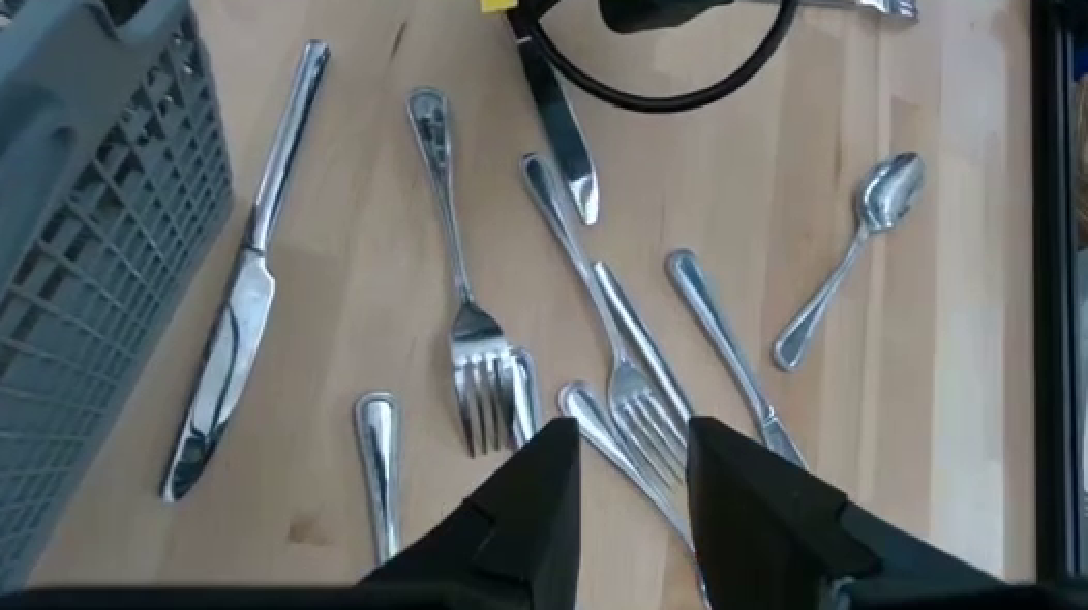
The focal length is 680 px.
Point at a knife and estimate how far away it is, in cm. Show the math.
Position in the image: (240, 313)
Opposite edges: (182, 498), (328, 56)
Span in the image = sqrt((328 - 182)^2 + (498 - 56)^2) = 465 px
Physical span: about 21.5 cm
Depth = focal length * physical span / span in the image = 680 * 21.5 / 465 = 31.4 cm
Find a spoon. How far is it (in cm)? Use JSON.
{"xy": [851, 253], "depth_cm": 43.6}
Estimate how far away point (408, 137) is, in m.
0.34
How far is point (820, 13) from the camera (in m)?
0.47
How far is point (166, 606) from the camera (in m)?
0.04
